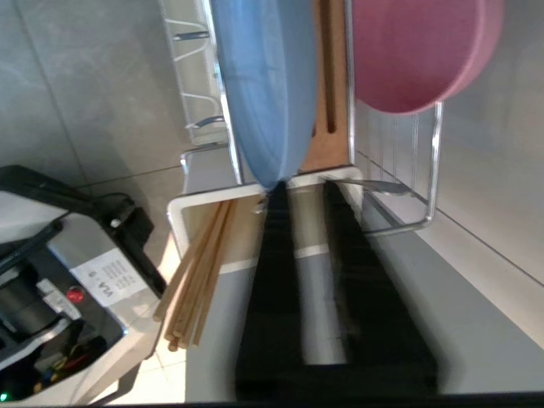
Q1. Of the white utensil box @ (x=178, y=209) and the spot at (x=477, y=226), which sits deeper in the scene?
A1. The spot at (x=477, y=226).

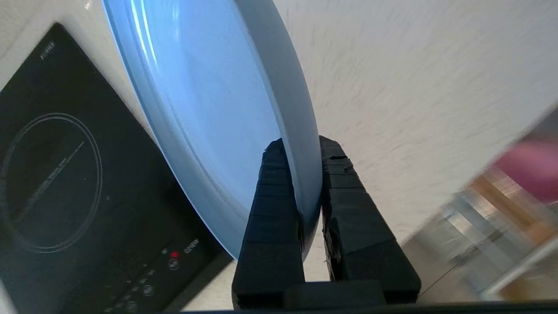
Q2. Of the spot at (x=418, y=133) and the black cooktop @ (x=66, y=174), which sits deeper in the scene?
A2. The black cooktop @ (x=66, y=174).

